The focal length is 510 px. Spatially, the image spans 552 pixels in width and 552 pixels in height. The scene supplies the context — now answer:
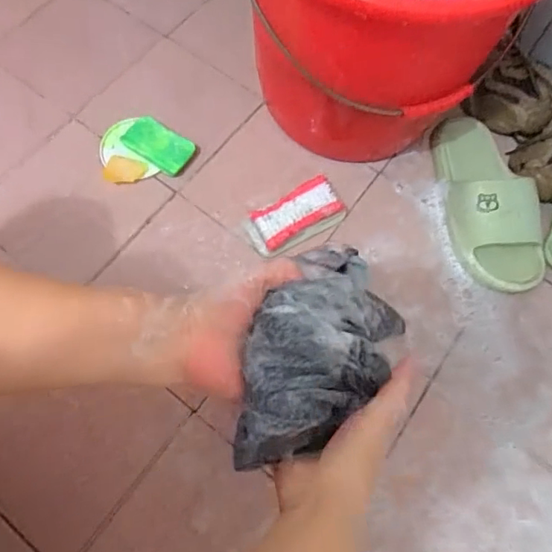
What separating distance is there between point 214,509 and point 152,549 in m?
0.073

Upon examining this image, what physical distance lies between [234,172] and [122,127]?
171 mm

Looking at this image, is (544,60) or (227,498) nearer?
(227,498)

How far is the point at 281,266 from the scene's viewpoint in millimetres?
375

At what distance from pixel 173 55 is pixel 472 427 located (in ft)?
2.132

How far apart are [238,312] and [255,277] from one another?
0.028 m

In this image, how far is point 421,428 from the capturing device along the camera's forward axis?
61.9 cm

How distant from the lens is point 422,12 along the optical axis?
0.412m

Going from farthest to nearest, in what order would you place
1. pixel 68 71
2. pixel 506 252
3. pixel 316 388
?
pixel 68 71 → pixel 506 252 → pixel 316 388

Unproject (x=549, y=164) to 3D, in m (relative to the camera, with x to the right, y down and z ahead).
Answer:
(0.362, -0.150, 0.680)

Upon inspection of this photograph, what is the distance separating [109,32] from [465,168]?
57.8 cm

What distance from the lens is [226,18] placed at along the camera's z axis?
855 millimetres

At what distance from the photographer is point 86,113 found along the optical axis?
2.365ft

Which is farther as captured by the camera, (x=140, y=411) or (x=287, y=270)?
(x=140, y=411)

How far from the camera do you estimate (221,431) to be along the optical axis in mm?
596

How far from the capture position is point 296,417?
1.162 ft

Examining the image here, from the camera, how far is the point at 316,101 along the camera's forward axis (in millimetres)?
635

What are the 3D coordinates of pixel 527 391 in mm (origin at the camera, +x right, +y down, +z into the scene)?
(298, 134, 641)

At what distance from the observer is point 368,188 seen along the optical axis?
0.710 meters

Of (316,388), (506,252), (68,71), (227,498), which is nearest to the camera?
(316,388)

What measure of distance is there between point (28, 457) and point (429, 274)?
52.1 centimetres

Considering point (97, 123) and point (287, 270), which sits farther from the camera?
point (97, 123)

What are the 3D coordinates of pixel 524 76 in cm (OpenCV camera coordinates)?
(35.6, -28.8, 72.1)
